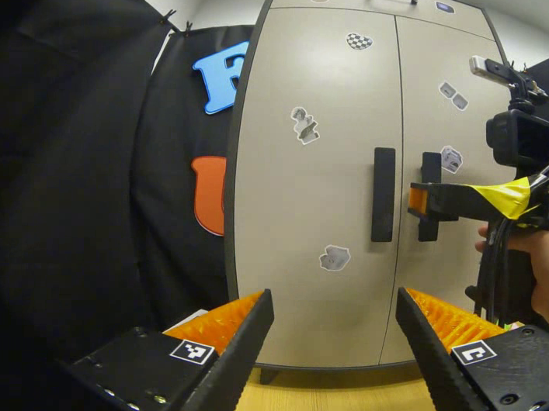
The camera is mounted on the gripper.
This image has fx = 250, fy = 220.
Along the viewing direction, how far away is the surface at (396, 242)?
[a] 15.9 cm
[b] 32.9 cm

b

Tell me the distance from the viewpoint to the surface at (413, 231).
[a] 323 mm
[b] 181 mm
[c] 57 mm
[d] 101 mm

a

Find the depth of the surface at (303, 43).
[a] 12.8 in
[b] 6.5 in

a

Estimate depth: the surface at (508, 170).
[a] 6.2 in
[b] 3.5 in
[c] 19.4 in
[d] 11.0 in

d

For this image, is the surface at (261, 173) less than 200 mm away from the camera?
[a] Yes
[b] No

b

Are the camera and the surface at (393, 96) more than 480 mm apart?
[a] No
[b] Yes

a

